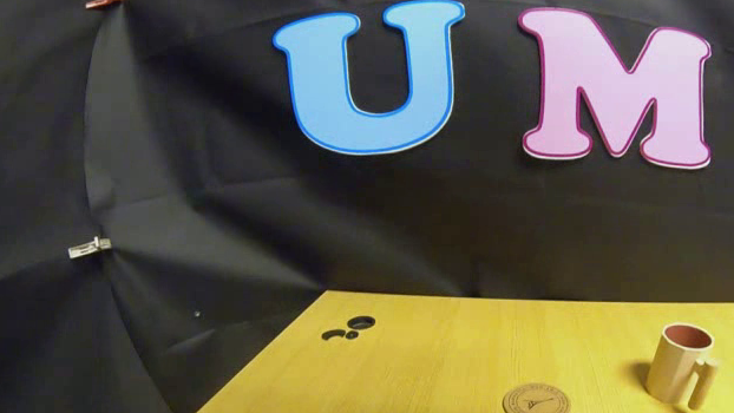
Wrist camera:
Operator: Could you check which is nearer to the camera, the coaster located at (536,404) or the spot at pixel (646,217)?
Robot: the coaster located at (536,404)
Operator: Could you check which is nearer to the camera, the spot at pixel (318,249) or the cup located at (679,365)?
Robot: the cup located at (679,365)
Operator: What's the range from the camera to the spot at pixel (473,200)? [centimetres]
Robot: ~64.1 cm
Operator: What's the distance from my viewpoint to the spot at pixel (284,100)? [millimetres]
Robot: ~663 mm
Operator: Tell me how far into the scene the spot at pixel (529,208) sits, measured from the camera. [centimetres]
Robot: ~61.8 cm
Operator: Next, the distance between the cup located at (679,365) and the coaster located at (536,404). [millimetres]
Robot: ~199 mm
